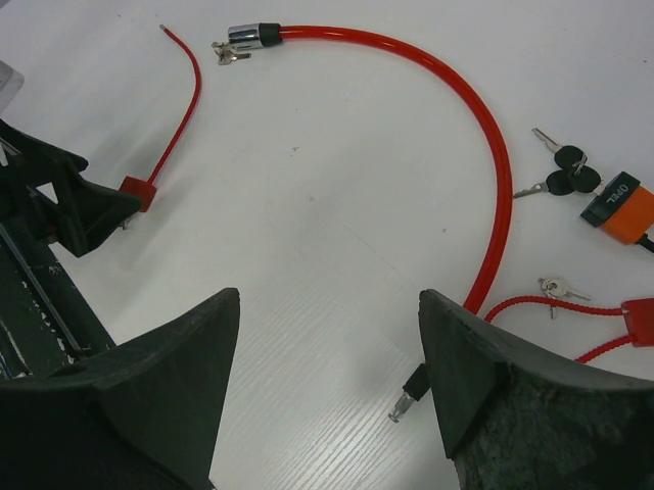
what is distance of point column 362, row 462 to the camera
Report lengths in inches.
About 12.3 in.
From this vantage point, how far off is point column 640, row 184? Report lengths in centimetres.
Roughly 32.9 cm from the viewpoint.
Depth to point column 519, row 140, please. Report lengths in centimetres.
36.3 cm, roughly.
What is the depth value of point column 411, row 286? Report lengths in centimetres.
Estimated at 34.5 cm.
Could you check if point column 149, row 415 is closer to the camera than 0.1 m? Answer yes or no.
Yes.
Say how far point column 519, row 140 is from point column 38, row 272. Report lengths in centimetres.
53.2 cm or so.
